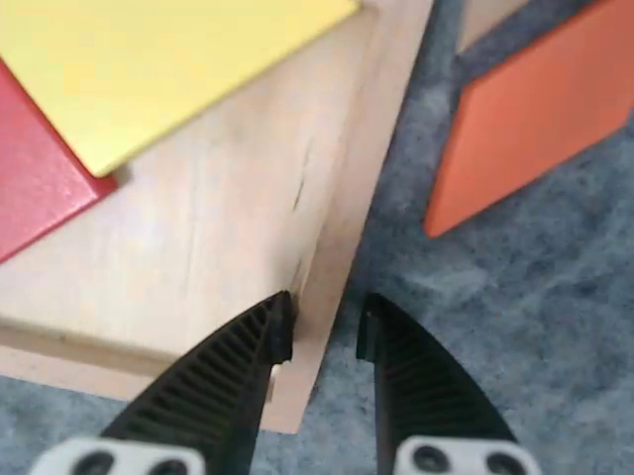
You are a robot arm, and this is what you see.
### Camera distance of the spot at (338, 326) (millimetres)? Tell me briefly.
The distance between the lens and the spot at (338, 326) is 128 mm.

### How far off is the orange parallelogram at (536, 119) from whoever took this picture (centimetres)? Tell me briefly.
From the viewpoint of this photo, the orange parallelogram at (536, 119) is 9.8 cm away.

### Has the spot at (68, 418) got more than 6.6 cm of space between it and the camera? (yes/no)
yes

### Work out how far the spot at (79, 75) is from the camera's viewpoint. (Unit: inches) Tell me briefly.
The spot at (79, 75) is at a depth of 3.8 in.

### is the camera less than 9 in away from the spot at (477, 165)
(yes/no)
yes

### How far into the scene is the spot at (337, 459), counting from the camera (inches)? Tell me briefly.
The spot at (337, 459) lies at roughly 5.7 in from the camera.

